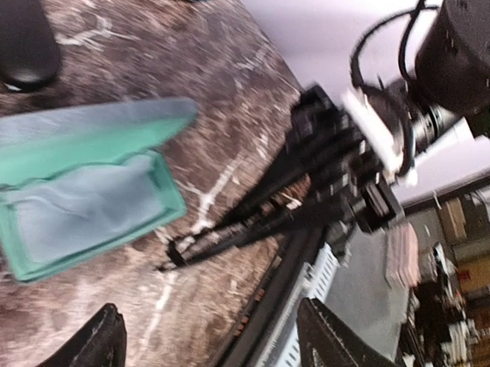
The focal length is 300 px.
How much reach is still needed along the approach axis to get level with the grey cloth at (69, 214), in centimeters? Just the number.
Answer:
11.0
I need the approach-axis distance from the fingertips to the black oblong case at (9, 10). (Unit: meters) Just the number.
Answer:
0.167
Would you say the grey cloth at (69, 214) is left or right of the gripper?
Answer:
left
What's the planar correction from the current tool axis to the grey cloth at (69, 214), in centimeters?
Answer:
left by 10.5, then down by 3.6
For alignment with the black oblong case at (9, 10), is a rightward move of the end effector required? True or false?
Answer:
false
